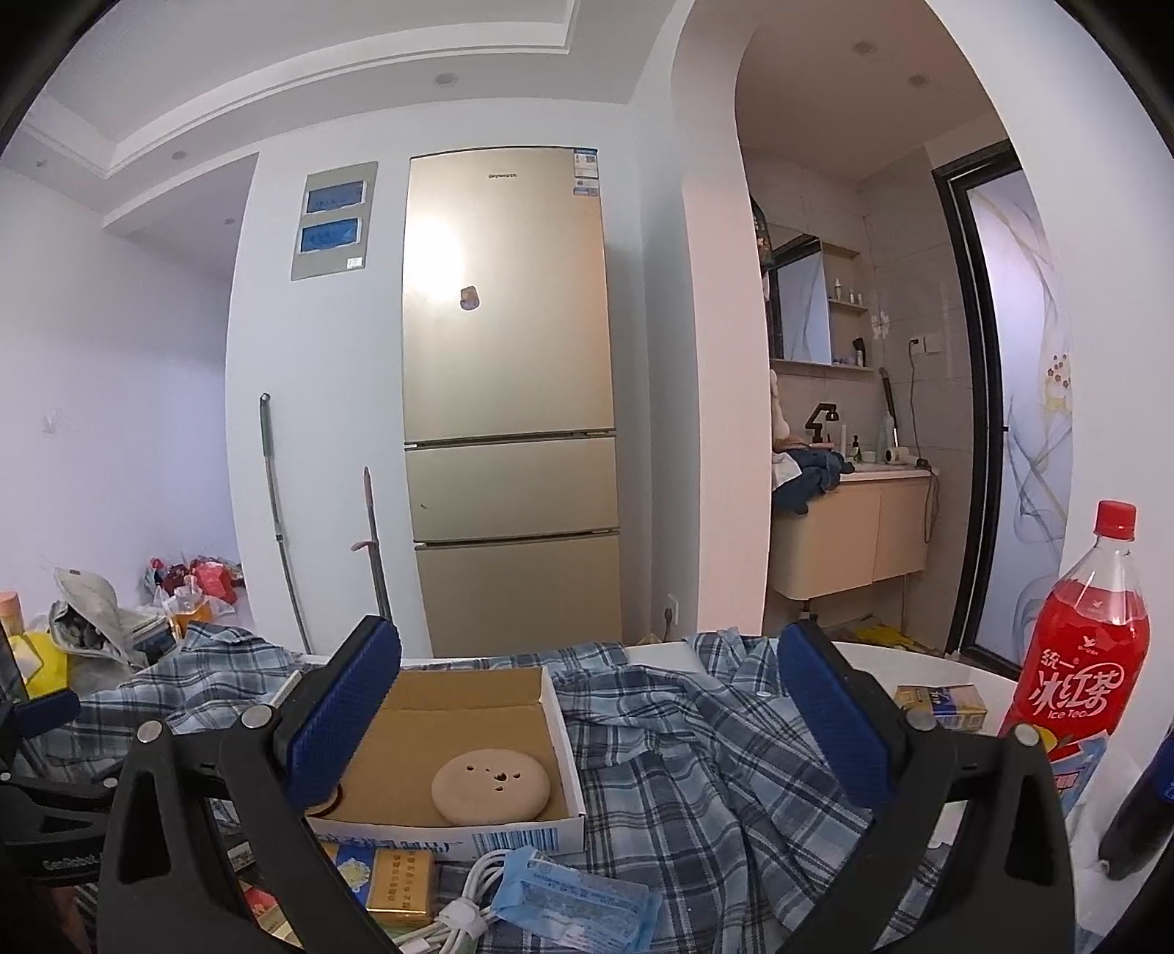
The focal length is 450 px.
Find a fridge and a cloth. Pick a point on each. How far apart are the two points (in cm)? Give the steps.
Fridge: at (507, 346), depth ≈ 105.6 cm
Cloth: at (821, 468), depth ≈ 126.4 cm
Difference across the image ≈ 96.7 cm
Depth difference = 126.4 − 105.6 = 20.8 cm
Total distance = √(difference across the image² + depth difference²) = √(96.7² + 20.8²) = 98.9 cm
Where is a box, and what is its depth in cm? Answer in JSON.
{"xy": [434, 717], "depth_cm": 35.5}
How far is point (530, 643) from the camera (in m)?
1.159
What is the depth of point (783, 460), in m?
1.312
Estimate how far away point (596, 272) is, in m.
1.065
